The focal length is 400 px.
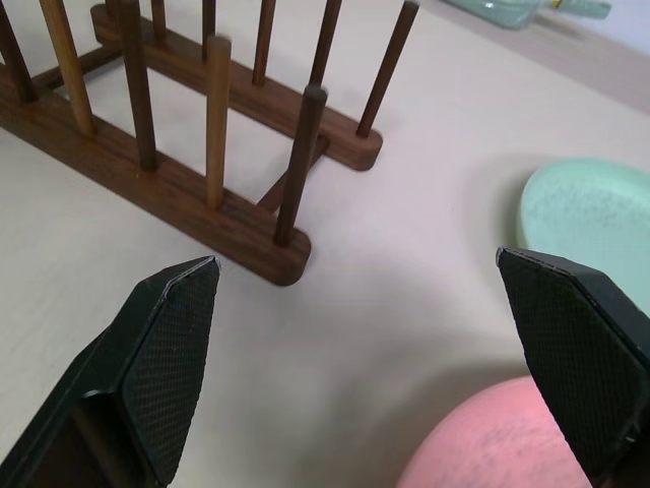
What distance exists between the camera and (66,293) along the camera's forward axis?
17.0 cm

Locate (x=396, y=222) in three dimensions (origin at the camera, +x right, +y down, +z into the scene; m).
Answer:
(0.045, -0.013, 0.239)

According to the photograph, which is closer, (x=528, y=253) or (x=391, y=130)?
(x=528, y=253)

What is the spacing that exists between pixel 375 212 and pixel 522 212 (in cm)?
8.8

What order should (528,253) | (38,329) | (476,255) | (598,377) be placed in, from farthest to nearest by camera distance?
(476,255) > (38,329) > (528,253) > (598,377)

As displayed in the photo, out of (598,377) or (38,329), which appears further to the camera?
(38,329)

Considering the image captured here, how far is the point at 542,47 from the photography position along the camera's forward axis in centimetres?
47.3

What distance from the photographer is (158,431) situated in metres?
0.066

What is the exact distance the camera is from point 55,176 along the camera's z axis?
20.6 cm

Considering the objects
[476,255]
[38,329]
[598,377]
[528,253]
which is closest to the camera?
[598,377]

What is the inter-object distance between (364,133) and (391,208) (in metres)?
0.052

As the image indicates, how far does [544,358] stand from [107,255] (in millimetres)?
179

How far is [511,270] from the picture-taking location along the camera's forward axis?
97mm

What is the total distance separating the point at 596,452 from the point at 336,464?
10.4 centimetres

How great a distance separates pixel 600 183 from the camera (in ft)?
0.975

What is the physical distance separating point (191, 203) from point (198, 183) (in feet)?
0.046

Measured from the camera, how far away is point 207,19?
255mm

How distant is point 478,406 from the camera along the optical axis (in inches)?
6.62

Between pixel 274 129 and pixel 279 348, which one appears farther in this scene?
pixel 274 129

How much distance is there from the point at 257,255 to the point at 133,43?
10.2 centimetres

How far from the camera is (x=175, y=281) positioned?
0.254ft

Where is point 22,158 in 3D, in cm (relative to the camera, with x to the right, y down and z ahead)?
(-15.6, -4.5, 20.8)

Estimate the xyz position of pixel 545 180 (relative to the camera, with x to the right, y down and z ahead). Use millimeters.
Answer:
(156, -44, 274)
